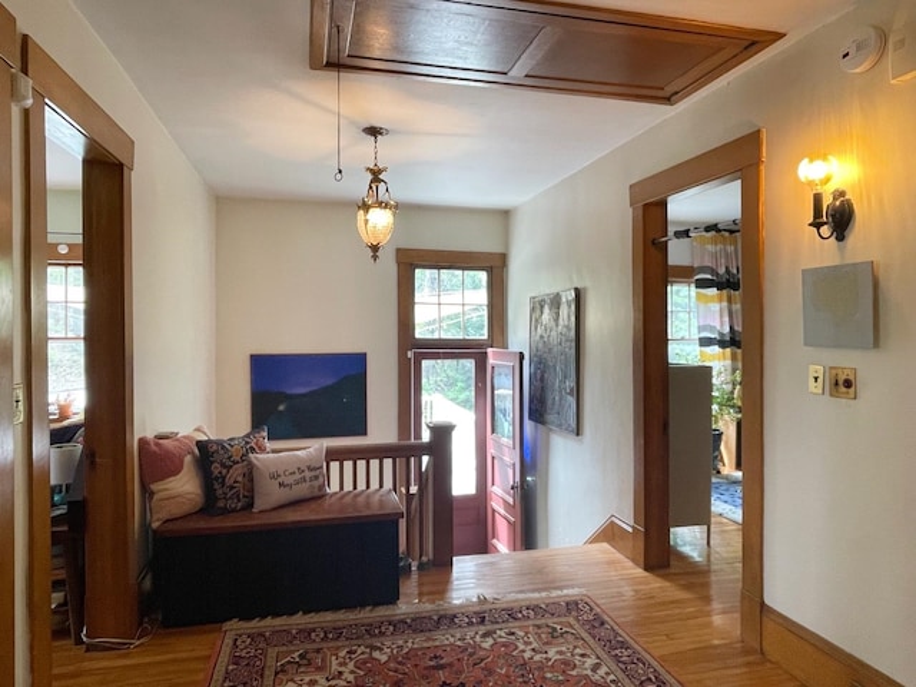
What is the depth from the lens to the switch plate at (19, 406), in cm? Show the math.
Opposite edges: (18, 383), (19, 425)
Real size across the line of sight ≈ 12.6 cm
Size in pixels = √((19 − 18)² + (425 − 383)²) = 42 px
Focal length ≈ 610 px
Depth = focal length × real size ÷ size in pixels = 610 × 12.6 ÷ 42 = 183.0 cm
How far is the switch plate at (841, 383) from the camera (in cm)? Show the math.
Opposite edges: (842, 366), (842, 399)
Real size across the line of sight ≈ 12.0 cm
Size in pixels = 399 − 366 = 33 px
Depth = focal length × real size ÷ size in pixels = 610 × 12.0 ÷ 33 = 221.8 cm
